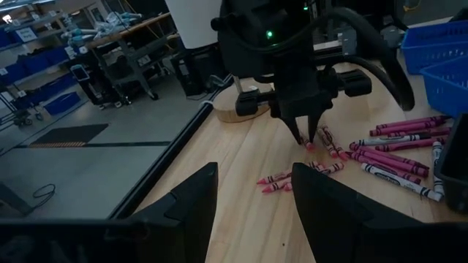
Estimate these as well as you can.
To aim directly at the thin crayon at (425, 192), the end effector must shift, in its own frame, down.
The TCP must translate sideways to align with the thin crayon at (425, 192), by 18.8 cm to the right.
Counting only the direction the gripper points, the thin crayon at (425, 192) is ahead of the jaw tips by 11.4 cm.
